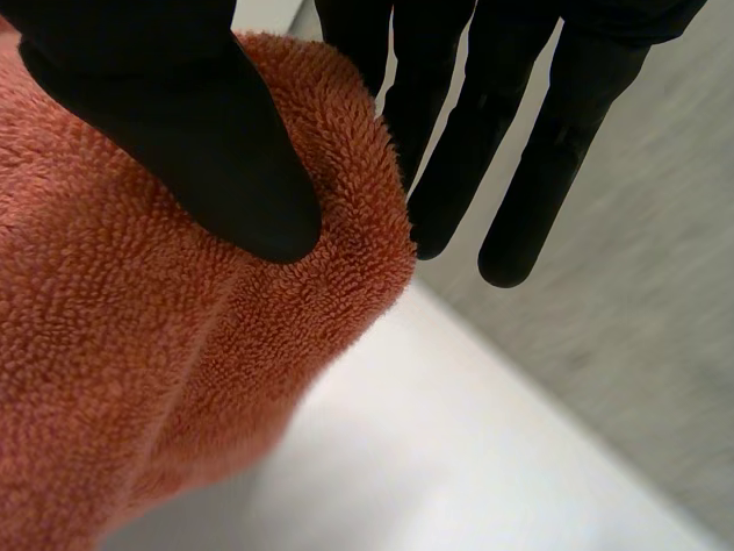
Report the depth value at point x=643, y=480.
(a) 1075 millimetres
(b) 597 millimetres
(b)
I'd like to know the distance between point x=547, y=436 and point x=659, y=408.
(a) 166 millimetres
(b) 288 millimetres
(a)
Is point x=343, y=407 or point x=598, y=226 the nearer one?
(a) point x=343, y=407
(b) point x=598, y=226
(a)
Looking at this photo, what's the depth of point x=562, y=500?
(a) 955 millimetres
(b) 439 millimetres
(b)
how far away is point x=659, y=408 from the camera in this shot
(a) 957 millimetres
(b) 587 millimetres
(b)
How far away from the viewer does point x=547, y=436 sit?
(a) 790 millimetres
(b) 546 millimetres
(b)
